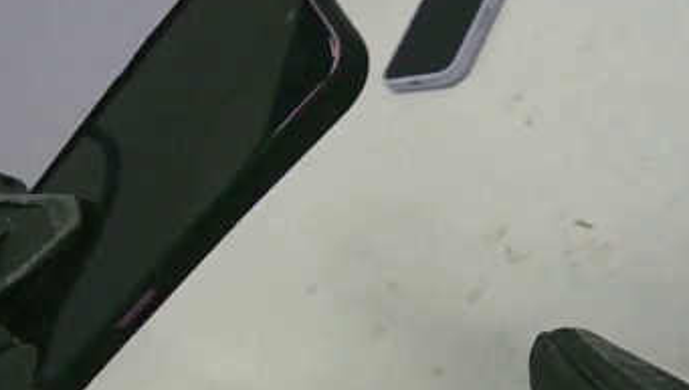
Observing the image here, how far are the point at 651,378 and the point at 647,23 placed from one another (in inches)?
17.82

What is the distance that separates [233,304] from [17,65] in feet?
0.902

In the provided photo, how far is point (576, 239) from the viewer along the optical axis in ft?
1.528

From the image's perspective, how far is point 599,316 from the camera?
0.429 metres

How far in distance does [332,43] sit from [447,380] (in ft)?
0.952

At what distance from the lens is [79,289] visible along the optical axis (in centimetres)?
25.6

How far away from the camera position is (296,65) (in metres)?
0.221

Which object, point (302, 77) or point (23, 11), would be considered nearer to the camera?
point (302, 77)

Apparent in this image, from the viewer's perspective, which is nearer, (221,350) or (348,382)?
(348,382)

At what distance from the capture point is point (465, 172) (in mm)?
556

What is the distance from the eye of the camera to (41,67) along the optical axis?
0.723 m

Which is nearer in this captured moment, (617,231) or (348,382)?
(617,231)

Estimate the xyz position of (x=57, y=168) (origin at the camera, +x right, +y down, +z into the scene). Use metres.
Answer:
(-0.096, -0.009, 0.288)

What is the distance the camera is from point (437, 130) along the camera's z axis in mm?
600

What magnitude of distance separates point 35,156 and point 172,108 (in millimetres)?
529

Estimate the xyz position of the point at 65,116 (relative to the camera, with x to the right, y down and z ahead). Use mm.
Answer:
(-239, -67, 743)

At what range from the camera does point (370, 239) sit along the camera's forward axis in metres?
0.577
